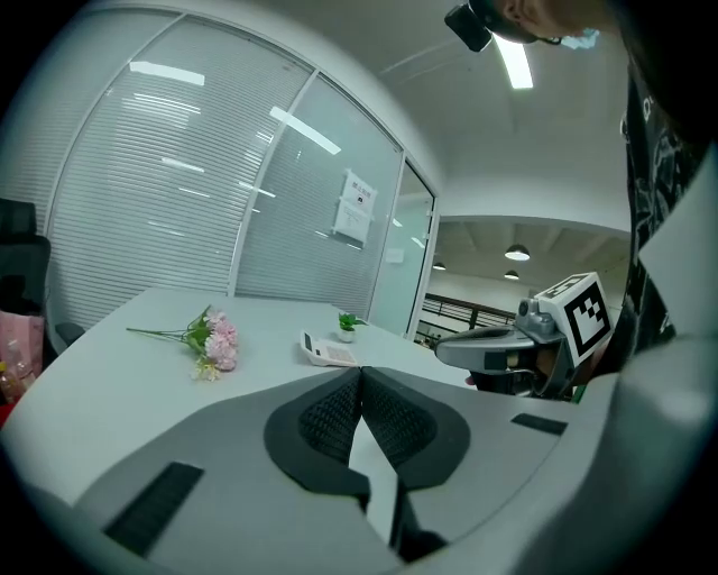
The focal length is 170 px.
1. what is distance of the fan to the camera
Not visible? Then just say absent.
absent
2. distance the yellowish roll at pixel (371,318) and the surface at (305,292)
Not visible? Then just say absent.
absent
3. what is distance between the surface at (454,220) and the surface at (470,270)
around 2.24m
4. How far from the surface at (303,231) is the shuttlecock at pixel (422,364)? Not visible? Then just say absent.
absent
